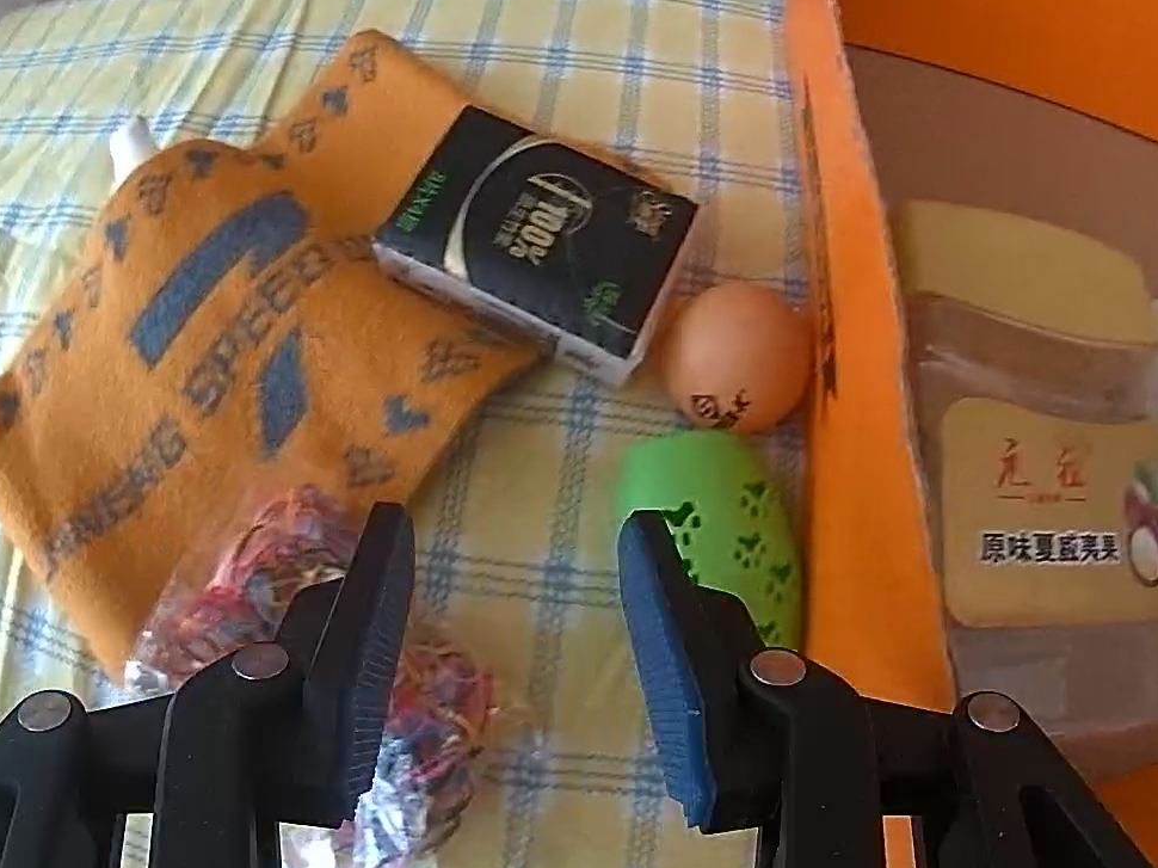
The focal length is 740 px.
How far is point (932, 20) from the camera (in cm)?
23.7
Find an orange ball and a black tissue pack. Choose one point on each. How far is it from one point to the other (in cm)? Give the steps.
Orange ball: at (739, 361), depth ≈ 16.5 cm
Black tissue pack: at (542, 247), depth ≈ 17.8 cm
Difference in the image plane ≈ 5.3 cm
Depth difference = 17.8 - 16.5 = 1.3 cm
Distance = √(difference in the image plane² + depth difference²) = √(5.3² + 1.3²) = 5.5 cm
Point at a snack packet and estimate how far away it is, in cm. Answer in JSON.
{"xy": [1057, 519], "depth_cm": 11.2}
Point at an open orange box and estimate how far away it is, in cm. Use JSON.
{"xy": [866, 377], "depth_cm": 11.8}
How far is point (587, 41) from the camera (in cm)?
26.3
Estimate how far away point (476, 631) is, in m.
0.17
